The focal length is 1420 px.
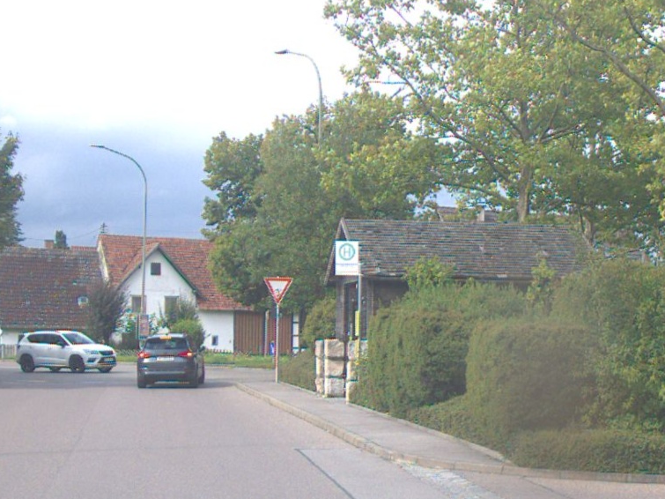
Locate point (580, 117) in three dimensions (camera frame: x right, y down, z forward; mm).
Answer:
(6373, -3209, 36439)

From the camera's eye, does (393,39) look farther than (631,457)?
Yes

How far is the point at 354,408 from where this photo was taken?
2768cm

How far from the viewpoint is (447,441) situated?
1944 cm

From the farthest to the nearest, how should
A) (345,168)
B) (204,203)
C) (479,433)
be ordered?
(204,203)
(345,168)
(479,433)

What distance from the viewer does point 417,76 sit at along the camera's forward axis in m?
37.0

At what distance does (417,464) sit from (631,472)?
10.1ft

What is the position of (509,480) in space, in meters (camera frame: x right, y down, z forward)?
(1.92, 2.38, 15.26)

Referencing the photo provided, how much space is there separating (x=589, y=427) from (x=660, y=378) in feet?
3.72

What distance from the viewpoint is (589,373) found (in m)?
16.2

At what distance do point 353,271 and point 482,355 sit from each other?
1103cm

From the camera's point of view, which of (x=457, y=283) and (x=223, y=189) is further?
(x=223, y=189)

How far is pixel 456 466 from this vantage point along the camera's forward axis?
16.8m

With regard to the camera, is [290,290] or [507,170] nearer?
[507,170]

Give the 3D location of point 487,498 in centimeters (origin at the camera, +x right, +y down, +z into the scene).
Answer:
(153, 234, 1388)

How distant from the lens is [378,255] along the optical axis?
30.2m

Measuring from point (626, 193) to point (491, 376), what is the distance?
2291cm

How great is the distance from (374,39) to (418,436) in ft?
60.0

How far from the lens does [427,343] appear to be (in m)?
21.5

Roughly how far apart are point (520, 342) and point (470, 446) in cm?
232

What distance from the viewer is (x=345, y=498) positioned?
546 inches

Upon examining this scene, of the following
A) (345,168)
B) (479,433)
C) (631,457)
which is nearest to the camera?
(631,457)

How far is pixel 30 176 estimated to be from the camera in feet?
152
